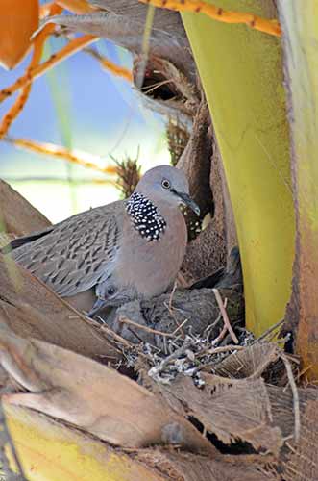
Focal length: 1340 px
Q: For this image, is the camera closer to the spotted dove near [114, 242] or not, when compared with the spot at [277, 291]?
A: nope
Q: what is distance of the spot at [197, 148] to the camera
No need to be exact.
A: approx. 1.5 m
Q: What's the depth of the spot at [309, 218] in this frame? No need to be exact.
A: approx. 1.1 m
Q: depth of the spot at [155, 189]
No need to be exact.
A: approx. 1.6 m
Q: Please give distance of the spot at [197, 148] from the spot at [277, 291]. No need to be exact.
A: approx. 0.4 m
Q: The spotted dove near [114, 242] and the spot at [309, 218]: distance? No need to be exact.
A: approx. 0.5 m
